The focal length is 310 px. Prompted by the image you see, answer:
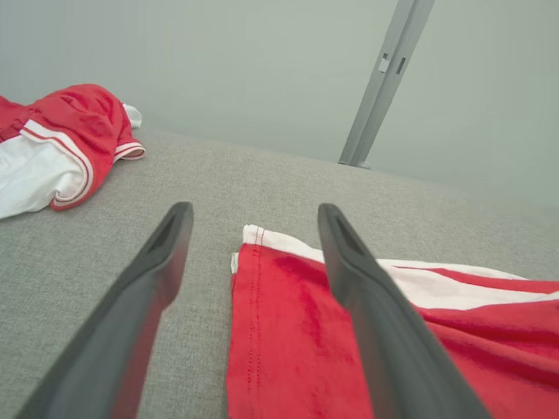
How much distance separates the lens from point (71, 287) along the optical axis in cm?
19.9

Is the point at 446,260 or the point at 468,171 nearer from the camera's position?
the point at 446,260

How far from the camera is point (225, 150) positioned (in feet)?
1.376

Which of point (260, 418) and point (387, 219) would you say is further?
point (387, 219)

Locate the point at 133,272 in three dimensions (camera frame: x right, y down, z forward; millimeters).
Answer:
(-36, 15, 73)

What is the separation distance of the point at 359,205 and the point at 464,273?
4.92 inches

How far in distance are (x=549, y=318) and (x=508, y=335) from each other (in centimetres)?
3.2

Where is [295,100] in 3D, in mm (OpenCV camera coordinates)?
(36, -249, 709)

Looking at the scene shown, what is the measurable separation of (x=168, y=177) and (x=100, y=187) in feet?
0.223

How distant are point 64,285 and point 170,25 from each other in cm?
58.9

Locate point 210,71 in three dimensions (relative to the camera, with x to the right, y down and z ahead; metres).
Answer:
(-0.149, -0.302, 0.655)

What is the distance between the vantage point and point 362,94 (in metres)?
0.716

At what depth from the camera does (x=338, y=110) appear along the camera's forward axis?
73.1cm

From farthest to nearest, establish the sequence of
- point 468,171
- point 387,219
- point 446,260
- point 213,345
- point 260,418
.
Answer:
point 468,171
point 387,219
point 446,260
point 213,345
point 260,418

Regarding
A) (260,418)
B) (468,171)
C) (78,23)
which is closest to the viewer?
(260,418)

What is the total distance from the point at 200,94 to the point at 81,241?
0.535 m

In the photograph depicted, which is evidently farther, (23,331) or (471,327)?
(471,327)

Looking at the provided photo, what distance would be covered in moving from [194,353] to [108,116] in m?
0.286

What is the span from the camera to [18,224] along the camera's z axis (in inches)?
8.89

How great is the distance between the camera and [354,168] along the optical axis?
1.590ft

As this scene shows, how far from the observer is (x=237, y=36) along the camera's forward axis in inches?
24.48

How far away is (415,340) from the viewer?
0.065 metres

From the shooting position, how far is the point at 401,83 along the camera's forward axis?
2.347ft
